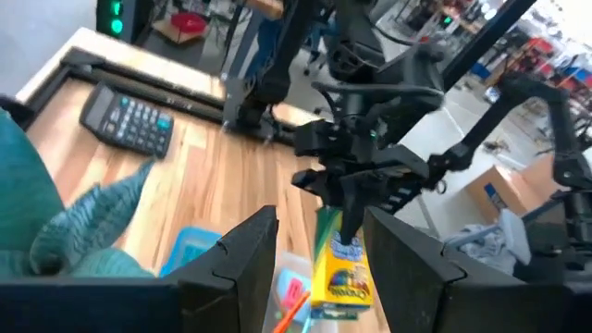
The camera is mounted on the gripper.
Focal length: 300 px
How big is the sideways gap from the hand to the yellow-green cardboard crayon box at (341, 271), and which way, in cm? 4.0 cm right
Which vertical way does the arm shift, in its camera's picture, to aim straight at the yellow-green cardboard crayon box? Down
What's the distance from my viewpoint to the yellow-green cardboard crayon box, in cm? 35.0 cm
